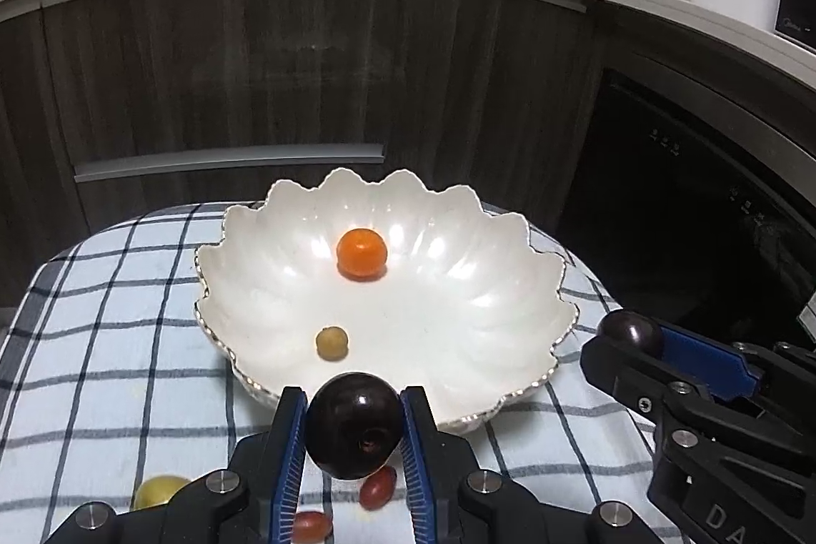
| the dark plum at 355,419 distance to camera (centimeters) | 10.4 |
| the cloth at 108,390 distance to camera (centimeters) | 28.8 |
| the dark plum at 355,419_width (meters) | 0.024 |
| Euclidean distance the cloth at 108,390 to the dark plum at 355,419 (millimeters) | 263 |
